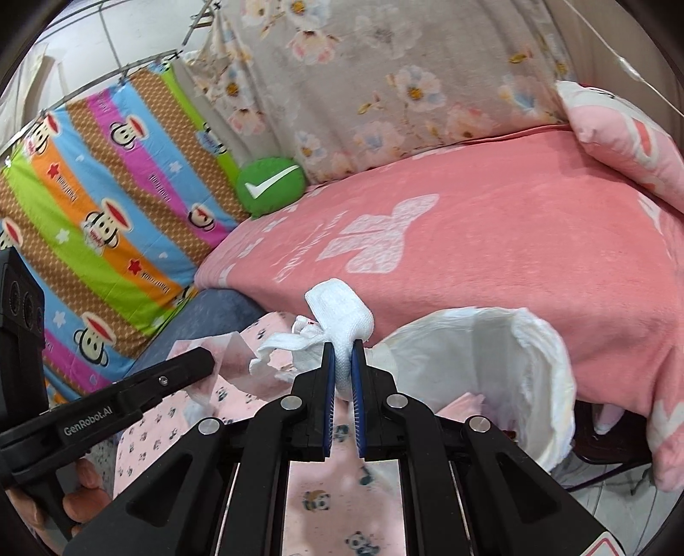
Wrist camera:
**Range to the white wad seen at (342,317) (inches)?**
4.8

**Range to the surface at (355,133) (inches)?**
35.8

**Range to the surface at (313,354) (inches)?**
5.2

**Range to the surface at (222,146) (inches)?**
43.5

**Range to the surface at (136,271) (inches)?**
32.9

